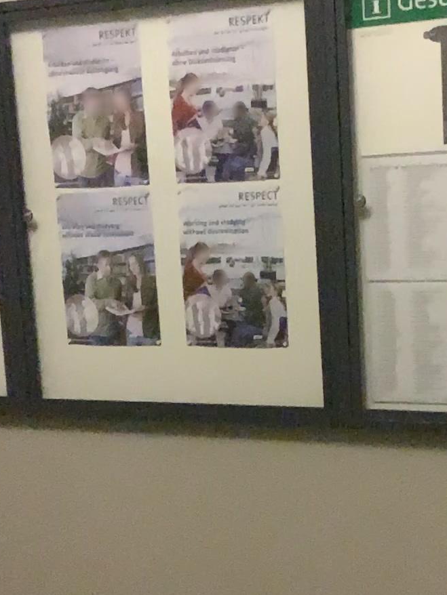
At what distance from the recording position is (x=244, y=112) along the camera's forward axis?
2.74 metres

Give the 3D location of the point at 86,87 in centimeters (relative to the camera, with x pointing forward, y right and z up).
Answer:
(292, -36, 56)

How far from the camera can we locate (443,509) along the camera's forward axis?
2.63m

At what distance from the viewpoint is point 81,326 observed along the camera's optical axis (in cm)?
303

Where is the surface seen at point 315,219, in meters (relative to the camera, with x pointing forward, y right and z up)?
(2.62, 0.22, 0.19)

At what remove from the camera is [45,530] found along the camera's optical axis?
3.20m

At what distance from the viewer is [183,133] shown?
283 centimetres

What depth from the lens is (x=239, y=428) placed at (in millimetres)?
2857

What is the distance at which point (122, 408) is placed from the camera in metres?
3.01

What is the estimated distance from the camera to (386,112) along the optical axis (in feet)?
8.42

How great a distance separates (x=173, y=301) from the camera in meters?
2.90
